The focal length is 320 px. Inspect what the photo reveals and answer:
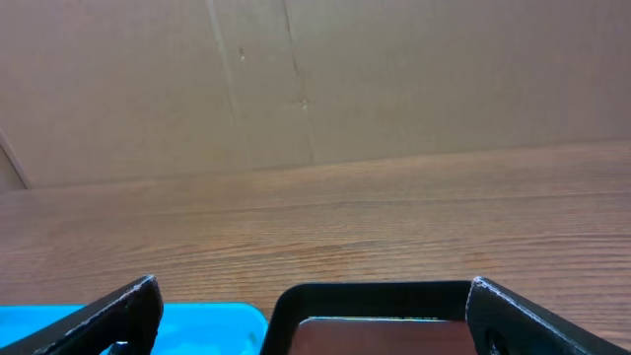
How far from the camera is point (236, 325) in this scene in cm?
31.4

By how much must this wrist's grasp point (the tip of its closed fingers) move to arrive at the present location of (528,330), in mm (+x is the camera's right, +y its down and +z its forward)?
(47, -1, -26)

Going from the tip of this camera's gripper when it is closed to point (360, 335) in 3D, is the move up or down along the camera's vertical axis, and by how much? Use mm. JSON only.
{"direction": "down", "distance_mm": 105}

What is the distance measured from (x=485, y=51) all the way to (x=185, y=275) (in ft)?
1.856

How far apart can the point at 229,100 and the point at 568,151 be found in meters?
0.615

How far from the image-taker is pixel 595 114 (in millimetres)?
522

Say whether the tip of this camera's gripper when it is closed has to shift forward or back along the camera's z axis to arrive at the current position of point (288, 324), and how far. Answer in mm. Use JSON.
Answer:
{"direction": "forward", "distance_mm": 190}

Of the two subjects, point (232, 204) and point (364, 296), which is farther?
point (232, 204)

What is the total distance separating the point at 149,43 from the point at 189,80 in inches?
4.07

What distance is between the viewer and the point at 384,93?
0.579 m

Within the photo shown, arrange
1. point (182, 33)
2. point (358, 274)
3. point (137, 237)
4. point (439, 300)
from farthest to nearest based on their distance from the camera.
point (182, 33), point (137, 237), point (358, 274), point (439, 300)

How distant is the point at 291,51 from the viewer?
0.581 meters

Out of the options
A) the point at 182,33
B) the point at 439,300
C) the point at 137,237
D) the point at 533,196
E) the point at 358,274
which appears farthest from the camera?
the point at 182,33

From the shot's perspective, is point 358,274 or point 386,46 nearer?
point 358,274

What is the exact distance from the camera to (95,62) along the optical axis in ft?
2.209

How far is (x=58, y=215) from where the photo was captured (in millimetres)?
668

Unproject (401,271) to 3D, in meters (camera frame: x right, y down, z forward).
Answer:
(0.098, 0.105, 0.351)

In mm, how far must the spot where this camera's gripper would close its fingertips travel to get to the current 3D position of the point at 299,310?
221

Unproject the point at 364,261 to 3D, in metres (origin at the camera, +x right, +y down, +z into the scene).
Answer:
(0.061, 0.101, 0.376)

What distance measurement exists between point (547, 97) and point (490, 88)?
92 mm

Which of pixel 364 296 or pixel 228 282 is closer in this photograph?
pixel 364 296

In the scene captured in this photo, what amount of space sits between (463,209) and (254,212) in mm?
316

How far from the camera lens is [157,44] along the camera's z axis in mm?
628

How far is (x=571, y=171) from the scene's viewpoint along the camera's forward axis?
1.535 feet

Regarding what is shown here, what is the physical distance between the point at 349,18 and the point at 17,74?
76.9cm

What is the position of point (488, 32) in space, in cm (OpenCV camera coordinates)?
(28.1, -23.0, 50.5)

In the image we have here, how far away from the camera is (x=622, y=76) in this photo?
0.493 meters
